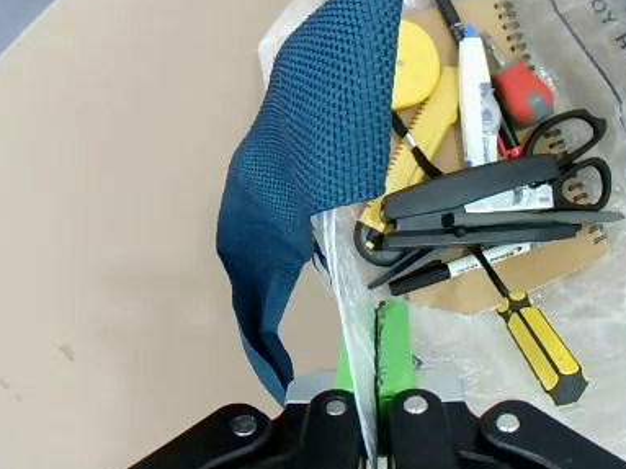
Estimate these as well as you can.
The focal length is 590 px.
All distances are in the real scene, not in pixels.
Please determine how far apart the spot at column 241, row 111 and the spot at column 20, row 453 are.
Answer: The distance is about 11.4 in.
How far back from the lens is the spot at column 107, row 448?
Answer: Its depth is about 14.8 in.
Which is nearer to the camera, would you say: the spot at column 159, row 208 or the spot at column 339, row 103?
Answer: The spot at column 339, row 103 is in front.
